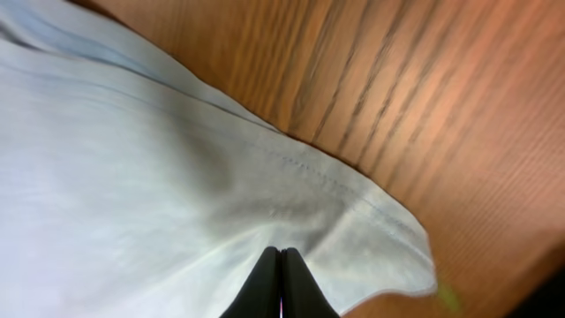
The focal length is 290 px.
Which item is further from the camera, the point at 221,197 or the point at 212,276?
the point at 212,276

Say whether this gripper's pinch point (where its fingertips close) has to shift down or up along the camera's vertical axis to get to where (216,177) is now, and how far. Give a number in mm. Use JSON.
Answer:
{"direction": "up", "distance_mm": 26}

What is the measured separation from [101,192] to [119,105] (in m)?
0.042

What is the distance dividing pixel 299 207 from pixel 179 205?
0.056 metres

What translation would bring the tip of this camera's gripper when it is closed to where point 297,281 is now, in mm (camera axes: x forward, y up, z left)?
(-27, 5, -4)

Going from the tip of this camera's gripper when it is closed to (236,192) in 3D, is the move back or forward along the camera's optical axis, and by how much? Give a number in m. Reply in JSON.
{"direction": "forward", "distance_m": 0.036}

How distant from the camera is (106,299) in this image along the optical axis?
0.513 ft

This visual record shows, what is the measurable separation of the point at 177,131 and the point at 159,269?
0.081 m

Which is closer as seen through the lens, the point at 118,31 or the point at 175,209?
the point at 118,31

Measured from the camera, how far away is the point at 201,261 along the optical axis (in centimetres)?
14.9

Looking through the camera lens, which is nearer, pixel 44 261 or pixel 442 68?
pixel 442 68

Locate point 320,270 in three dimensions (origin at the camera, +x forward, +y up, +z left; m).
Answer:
(0.158, -0.062, -0.022)

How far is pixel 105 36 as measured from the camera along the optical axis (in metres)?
0.096

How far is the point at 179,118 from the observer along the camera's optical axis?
0.112m

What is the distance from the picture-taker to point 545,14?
0.105 metres

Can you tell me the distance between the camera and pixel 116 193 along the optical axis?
0.125m

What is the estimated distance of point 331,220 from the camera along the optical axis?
143 millimetres

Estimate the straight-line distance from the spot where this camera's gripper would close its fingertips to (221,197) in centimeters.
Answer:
4.8

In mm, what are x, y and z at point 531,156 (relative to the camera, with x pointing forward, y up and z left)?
(135, 0, -120)

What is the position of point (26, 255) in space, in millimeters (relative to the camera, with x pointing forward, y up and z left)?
(137, -47, 122)

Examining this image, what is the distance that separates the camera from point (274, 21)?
0.323 ft

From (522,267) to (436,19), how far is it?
165 millimetres

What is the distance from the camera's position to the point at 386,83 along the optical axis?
112 millimetres

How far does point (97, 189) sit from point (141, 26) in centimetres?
7.2

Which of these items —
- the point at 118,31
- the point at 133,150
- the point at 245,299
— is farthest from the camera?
the point at 133,150

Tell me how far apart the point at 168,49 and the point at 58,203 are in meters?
0.087

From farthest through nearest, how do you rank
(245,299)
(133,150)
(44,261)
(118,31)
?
(44,261), (133,150), (118,31), (245,299)
